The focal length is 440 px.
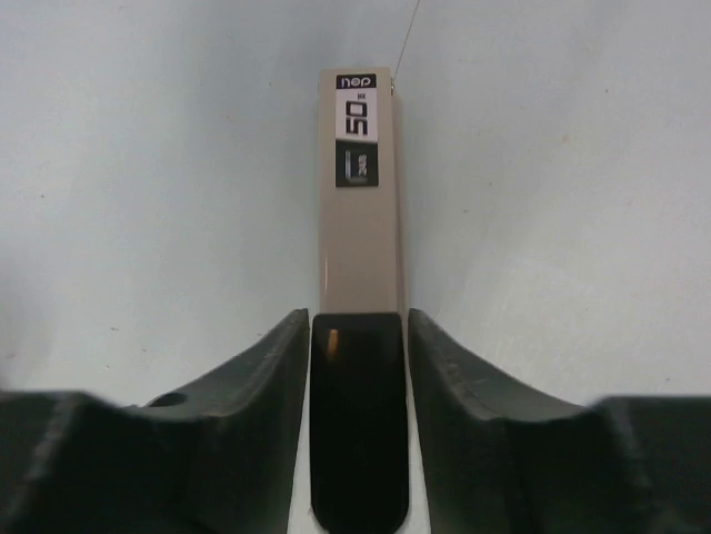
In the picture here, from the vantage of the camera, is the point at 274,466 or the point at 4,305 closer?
the point at 274,466

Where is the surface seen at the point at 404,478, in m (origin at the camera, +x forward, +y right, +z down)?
(0.124, 0.013, 0.060)

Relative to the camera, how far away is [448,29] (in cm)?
16.9

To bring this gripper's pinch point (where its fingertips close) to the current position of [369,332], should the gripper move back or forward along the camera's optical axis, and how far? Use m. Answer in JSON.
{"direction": "back", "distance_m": 0.020}

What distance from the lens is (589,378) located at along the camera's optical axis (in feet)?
0.582

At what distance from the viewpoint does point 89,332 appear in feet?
0.621

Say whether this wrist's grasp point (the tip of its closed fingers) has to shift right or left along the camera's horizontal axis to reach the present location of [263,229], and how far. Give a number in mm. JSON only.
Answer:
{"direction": "left", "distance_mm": 39}

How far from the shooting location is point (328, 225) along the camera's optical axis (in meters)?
0.138

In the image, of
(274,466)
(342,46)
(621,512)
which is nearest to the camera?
(621,512)

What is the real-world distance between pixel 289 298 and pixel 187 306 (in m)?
0.045

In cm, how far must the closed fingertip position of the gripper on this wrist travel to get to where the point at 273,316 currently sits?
4.9

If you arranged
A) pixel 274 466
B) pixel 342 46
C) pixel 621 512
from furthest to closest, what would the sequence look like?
1. pixel 342 46
2. pixel 274 466
3. pixel 621 512

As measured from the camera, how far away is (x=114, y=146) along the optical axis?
0.181m

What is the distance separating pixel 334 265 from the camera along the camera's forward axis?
137 millimetres

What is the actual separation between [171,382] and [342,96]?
139 mm

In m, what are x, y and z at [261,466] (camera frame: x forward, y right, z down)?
(0.076, -0.018, 0.035)

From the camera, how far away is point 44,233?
0.187 m

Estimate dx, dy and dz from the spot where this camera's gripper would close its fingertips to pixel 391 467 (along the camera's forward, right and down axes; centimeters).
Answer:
(-2.7, 1.0, 3.9)

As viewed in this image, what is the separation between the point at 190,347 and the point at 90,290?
0.050 metres

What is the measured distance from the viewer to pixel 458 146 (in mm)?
173

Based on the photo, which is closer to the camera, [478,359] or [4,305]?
[478,359]

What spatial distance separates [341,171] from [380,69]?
0.041 m

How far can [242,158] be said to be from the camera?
17.8 centimetres

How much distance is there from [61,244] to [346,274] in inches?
5.32

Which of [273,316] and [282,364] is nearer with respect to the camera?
[282,364]

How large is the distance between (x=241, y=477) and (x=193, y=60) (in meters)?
0.169

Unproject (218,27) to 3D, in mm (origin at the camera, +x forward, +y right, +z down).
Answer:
(174, -58, -98)
